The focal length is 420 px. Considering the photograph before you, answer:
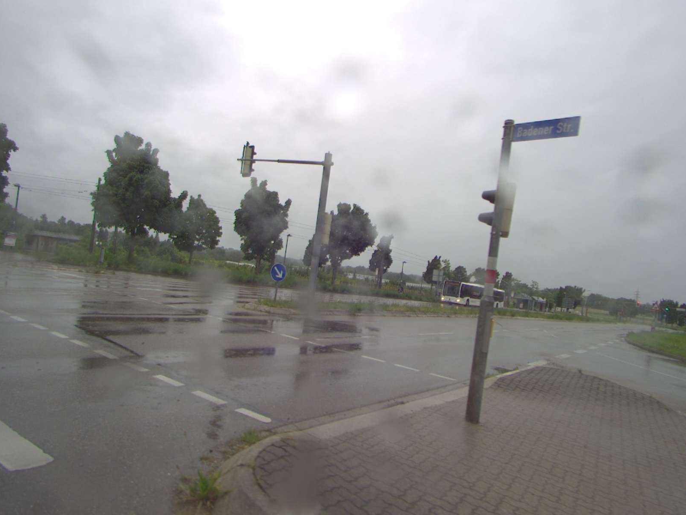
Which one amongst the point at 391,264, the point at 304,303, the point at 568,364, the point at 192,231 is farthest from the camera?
the point at 391,264

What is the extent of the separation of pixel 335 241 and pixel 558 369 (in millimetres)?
36942

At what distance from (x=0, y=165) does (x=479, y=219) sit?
3593 centimetres

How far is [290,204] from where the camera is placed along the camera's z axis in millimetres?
39835

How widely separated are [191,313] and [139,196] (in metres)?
22.6

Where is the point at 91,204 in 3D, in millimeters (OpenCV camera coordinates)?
(-17707, -3615, 29868)

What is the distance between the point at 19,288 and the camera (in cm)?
1140

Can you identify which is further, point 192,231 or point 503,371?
point 192,231

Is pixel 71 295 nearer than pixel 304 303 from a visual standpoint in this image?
Yes

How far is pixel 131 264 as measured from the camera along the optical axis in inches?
1297

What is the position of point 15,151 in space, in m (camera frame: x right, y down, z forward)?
(-22.84, -7.10, 29.74)

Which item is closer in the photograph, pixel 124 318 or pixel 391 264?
pixel 124 318

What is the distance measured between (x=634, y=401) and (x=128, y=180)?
3122 cm

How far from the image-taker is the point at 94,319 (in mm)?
8128

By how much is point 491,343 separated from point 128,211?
30548 millimetres

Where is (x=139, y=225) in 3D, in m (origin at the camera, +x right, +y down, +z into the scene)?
(-15.46, -2.33, 32.29)

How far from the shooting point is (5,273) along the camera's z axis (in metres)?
15.1

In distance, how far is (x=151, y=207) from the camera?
30.3 metres

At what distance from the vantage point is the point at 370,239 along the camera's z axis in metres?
46.0

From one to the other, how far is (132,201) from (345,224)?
2106cm

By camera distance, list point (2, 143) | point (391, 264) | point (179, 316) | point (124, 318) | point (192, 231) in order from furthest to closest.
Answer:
point (391, 264) > point (192, 231) > point (2, 143) > point (179, 316) > point (124, 318)

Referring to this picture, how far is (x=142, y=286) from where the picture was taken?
17.4 metres

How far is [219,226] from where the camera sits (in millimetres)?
51866
